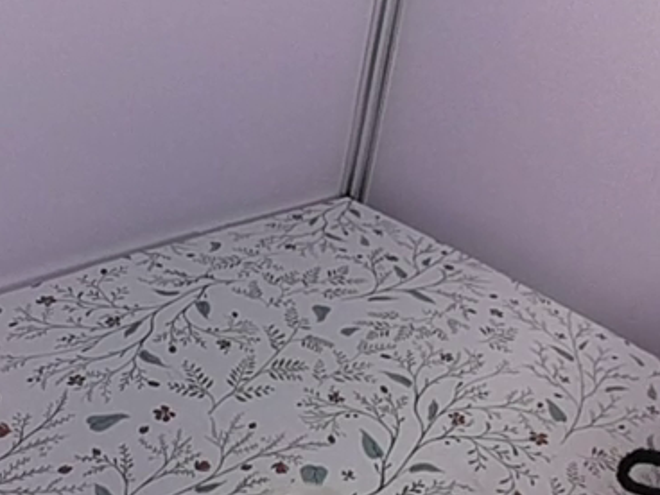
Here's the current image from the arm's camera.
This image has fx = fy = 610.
Input: From this vantage point, how far off is the point at (142,13)?
[A] 1.035 meters [B] 0.576 meters
Output: [B]
Input: the depth at the point at (399,404)?
[A] 0.504 meters [B] 0.247 meters
Output: [A]
Input: How far into the scene is the point at (486,408), counting from the camera?
[A] 0.865 meters [B] 0.188 meters [C] 0.520 meters [D] 0.313 meters
Output: [C]
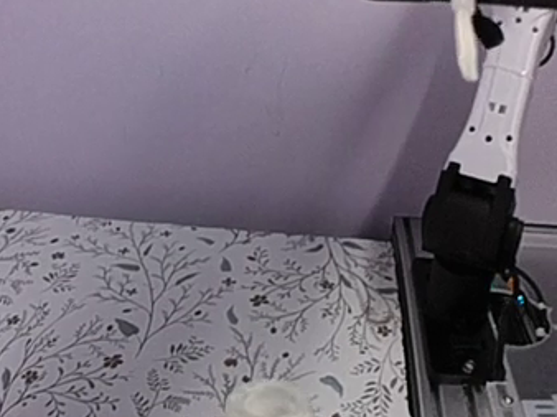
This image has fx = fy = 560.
Input: From this vantage point, how far off is the point at (180,173)?
[A] 0.738 meters [B] 0.234 meters [C] 0.416 meters [D] 0.132 meters
Output: [A]
Input: the depth at the point at (340,409)?
[A] 0.863 meters [B] 0.429 meters [C] 3.488 meters [D] 1.735 meters
Output: [B]
Input: How far into the scene is the point at (45,208), counting from the camera?
[A] 1.336 meters [B] 0.789 meters [C] 2.261 meters
Output: [B]
